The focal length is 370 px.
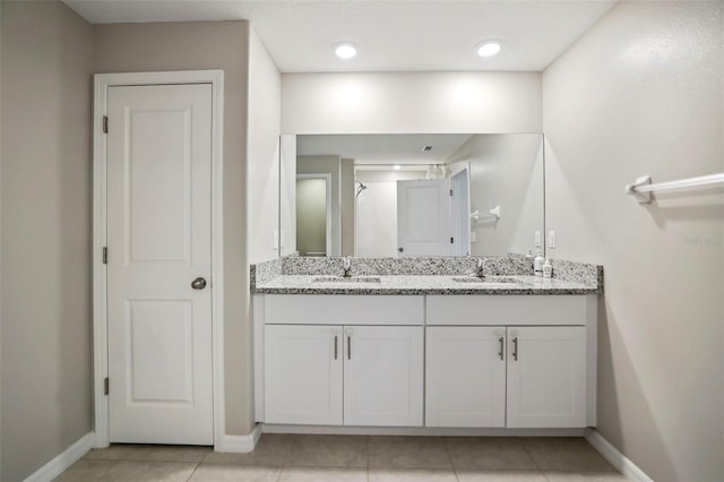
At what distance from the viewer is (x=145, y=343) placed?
200cm

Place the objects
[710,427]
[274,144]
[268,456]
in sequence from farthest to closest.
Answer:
[274,144] > [268,456] > [710,427]

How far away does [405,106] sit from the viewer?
259cm

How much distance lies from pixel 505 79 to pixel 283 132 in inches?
61.7

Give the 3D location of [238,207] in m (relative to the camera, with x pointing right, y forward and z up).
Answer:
(-0.65, 1.97, 0.18)

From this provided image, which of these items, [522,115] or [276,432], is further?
[522,115]

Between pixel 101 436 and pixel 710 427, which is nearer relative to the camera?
pixel 710 427

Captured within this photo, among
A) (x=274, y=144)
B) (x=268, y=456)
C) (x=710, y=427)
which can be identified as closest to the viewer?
(x=710, y=427)

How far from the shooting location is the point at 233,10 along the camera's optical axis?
1.90 metres

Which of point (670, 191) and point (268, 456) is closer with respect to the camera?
point (670, 191)

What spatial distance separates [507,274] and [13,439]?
8.98 ft

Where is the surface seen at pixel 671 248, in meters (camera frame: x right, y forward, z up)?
(1.26, 1.53, -0.03)

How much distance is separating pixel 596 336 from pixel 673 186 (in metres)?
0.95

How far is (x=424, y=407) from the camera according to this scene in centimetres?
205

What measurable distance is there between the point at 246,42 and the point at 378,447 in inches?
89.6

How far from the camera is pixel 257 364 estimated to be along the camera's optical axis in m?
2.06

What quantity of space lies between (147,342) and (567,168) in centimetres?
260

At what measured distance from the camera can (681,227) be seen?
4.85 ft

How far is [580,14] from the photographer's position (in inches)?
75.2

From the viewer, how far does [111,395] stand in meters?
2.01

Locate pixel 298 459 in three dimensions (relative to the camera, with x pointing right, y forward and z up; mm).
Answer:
(-328, 1926, -1124)

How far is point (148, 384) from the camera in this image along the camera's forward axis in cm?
201

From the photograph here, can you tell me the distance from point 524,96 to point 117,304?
9.26 feet
